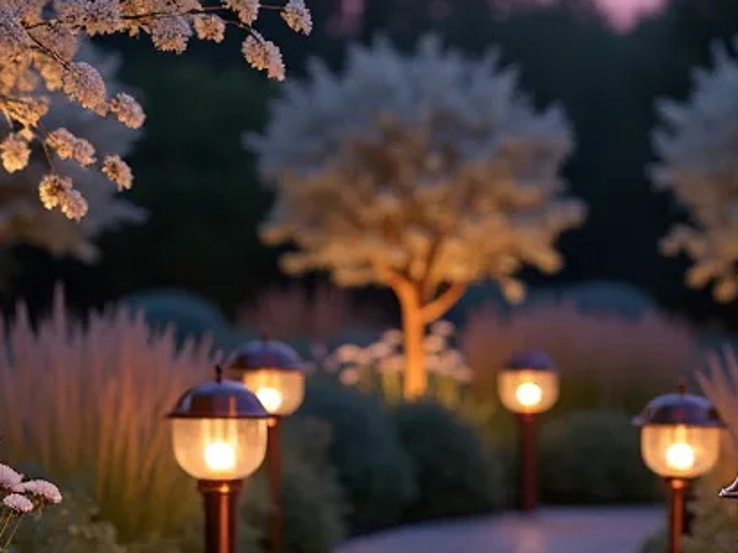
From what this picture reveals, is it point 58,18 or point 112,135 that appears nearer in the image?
point 58,18

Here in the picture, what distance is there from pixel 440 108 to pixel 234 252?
8.69 metres

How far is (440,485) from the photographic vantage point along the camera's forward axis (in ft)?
45.7

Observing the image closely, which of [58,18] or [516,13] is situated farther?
[516,13]

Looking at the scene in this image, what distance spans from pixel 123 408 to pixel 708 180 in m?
11.6

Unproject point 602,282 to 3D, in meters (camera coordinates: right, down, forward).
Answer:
(3.69, 0.10, 30.01)

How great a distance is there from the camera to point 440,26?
113 feet

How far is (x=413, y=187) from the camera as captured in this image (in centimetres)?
1849

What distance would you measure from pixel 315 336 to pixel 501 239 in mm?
3322

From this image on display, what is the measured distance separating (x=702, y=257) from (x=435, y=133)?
3.83 metres

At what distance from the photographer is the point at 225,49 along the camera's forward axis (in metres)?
31.6

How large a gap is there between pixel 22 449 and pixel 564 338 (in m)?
8.89

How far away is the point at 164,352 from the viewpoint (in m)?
9.00

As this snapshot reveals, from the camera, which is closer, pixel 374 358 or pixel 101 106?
pixel 101 106

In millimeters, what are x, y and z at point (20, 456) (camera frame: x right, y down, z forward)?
(-1494, 774, 8009)

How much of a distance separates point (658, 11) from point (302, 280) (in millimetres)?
11624

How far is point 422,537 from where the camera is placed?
1241 centimetres

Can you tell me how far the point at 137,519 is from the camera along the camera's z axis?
8242 mm

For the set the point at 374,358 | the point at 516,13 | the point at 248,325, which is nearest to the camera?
the point at 374,358

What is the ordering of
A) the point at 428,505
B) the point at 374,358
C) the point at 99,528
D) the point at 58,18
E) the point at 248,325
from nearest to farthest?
the point at 58,18, the point at 99,528, the point at 428,505, the point at 374,358, the point at 248,325

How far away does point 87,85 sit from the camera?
17.5 feet

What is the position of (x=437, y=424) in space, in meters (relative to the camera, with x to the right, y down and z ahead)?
(0.50, 1.09, 13.88)

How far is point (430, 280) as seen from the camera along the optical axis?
62.1 ft
